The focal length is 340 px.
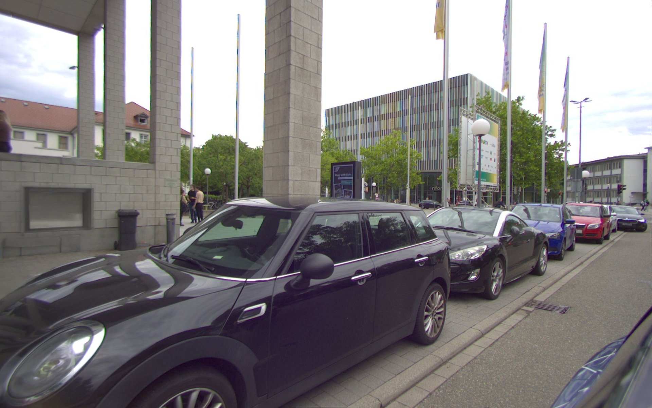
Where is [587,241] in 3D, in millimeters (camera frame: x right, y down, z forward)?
(10165, 1536, 12867)

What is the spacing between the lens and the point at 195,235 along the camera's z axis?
10.1 feet

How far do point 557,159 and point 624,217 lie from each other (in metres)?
13.1

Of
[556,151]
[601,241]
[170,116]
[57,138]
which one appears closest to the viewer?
[170,116]

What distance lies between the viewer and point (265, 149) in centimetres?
519

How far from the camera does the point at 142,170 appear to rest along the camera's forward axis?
8.57 m

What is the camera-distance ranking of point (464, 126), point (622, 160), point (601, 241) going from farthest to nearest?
point (622, 160)
point (464, 126)
point (601, 241)

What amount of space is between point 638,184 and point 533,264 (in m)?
95.2

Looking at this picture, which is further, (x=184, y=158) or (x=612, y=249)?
(x=184, y=158)

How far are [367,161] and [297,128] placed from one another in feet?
130

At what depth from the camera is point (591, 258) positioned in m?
9.29

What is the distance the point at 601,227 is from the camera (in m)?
12.5

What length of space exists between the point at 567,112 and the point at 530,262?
1808cm

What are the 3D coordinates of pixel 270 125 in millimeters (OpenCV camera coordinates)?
(-791, -1104, 5177)

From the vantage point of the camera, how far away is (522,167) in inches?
1234

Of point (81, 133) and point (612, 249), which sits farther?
point (81, 133)

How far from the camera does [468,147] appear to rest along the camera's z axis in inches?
612

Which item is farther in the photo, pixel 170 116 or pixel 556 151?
pixel 556 151

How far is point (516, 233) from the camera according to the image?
5597 millimetres

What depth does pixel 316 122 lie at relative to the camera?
519 centimetres

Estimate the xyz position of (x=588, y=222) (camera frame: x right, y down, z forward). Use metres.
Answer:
(10.02, 0.80, 12.65)

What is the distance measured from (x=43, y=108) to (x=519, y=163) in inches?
2896

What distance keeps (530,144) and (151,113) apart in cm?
3420
